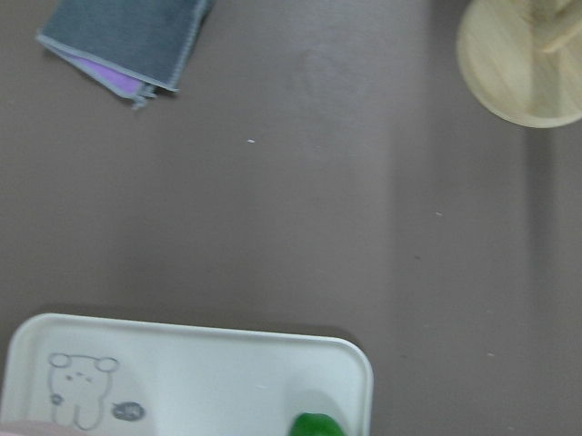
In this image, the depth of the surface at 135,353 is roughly 36 cm.
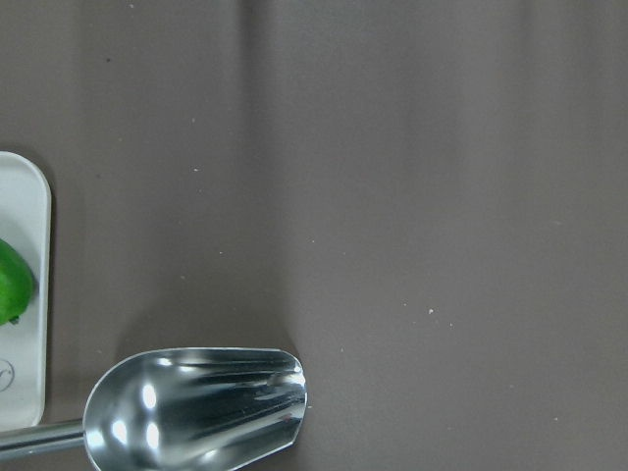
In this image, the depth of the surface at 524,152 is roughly 33 cm.
